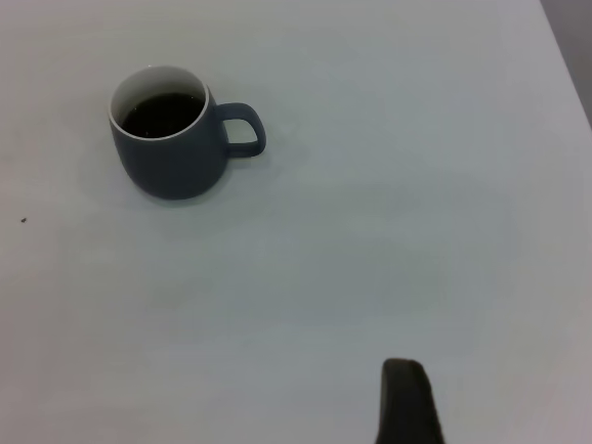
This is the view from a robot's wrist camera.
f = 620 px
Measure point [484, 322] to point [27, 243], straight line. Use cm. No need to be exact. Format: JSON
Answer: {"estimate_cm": 39}
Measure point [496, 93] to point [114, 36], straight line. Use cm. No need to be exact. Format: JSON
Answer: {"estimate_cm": 39}
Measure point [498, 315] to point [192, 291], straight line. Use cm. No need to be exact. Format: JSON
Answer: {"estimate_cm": 25}
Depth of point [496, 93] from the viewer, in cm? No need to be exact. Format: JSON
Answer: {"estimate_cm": 62}
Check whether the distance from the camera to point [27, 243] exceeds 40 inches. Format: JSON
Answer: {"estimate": false}
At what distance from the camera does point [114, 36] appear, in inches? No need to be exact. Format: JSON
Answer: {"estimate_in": 26}
